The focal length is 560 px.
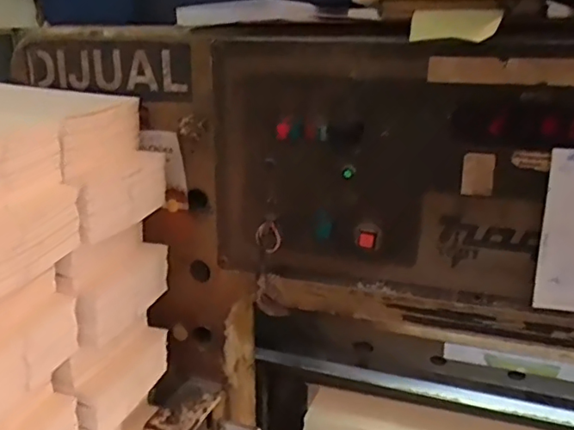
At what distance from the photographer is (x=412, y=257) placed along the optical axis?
1.825 feet

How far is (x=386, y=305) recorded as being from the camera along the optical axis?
631 mm

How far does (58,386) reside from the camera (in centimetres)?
59.1

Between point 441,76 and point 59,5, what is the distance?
50.2 cm

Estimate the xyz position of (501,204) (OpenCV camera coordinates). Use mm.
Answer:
(197, -10, 512)

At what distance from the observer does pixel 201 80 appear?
0.631m

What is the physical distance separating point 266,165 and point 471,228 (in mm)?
215

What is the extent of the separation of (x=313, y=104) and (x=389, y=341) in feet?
1.136

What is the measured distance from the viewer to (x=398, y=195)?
55.3 cm

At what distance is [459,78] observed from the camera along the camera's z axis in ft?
1.629

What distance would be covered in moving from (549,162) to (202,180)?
1.237 feet

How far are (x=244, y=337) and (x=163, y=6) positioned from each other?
0.441 meters

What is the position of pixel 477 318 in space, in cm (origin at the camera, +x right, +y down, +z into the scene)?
(20.4, 11.1, 59.9)

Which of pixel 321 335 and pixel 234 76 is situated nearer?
pixel 234 76

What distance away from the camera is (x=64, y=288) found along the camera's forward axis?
1.843 ft

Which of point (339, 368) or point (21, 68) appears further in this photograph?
point (339, 368)

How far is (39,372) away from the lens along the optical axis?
58.2 cm

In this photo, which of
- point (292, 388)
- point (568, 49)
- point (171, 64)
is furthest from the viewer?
point (292, 388)

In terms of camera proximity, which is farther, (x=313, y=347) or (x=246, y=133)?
(x=313, y=347)

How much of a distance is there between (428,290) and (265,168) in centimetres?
20.9

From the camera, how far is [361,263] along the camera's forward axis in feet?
1.899

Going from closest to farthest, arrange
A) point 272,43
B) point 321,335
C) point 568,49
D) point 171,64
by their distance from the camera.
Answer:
point 568,49, point 272,43, point 171,64, point 321,335

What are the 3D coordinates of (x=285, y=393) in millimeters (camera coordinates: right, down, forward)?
(-3, 289, 909)
